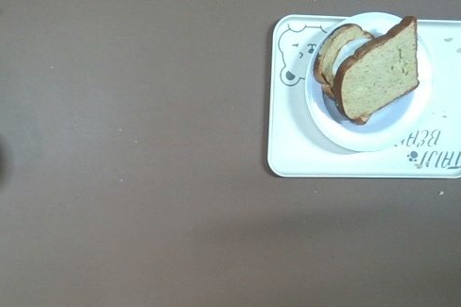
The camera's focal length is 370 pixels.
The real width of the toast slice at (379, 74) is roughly 14.1 cm.
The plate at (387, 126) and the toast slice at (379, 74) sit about 12.6 cm from each other.
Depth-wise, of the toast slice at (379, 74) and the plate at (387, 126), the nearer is the toast slice.
